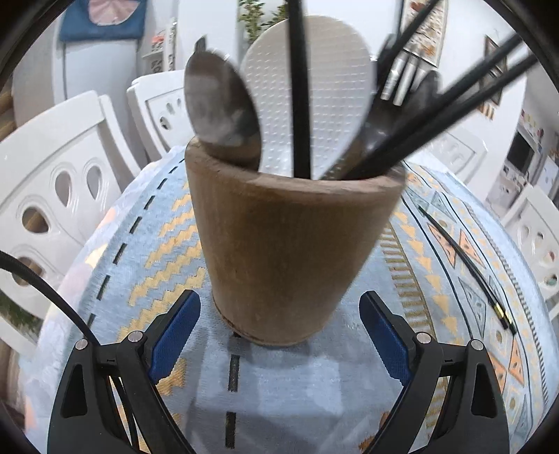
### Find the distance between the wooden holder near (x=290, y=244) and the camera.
7.5 cm

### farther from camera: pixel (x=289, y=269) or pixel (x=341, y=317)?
pixel (x=341, y=317)

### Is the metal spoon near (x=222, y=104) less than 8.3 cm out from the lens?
yes

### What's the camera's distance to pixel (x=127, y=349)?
6.3 cm

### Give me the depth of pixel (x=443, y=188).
42.4 cm

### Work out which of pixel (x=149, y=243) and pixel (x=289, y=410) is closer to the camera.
pixel (x=289, y=410)

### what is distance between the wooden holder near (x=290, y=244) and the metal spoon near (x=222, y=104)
5.1 cm

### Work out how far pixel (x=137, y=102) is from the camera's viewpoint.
38.4 cm

